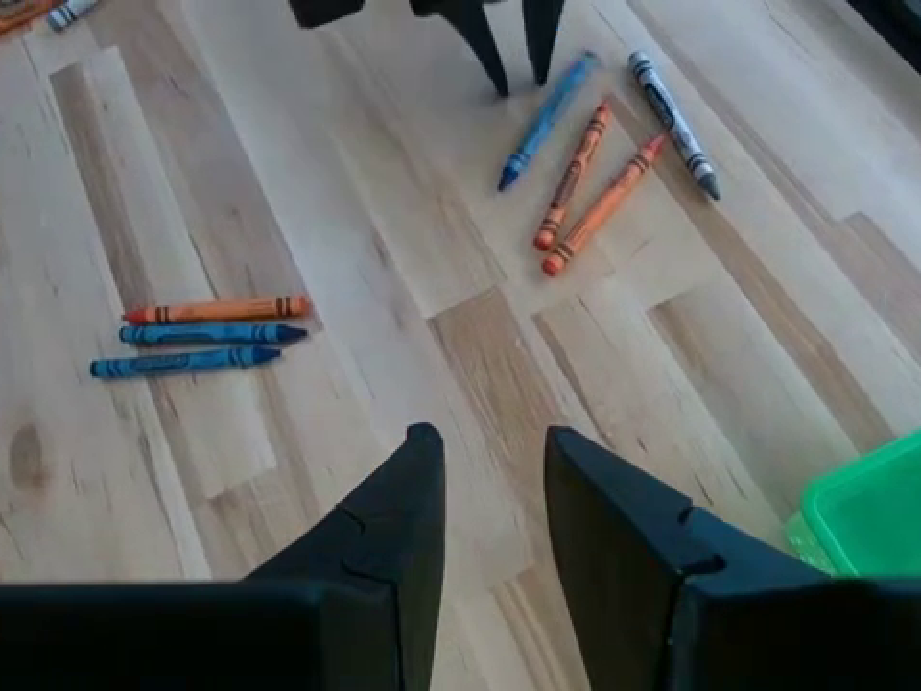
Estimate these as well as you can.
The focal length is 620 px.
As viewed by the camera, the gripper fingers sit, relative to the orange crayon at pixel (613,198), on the left.
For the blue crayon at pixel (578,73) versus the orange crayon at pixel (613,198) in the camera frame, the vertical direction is up.
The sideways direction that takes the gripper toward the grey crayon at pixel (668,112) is right.
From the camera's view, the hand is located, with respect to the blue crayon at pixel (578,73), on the left.
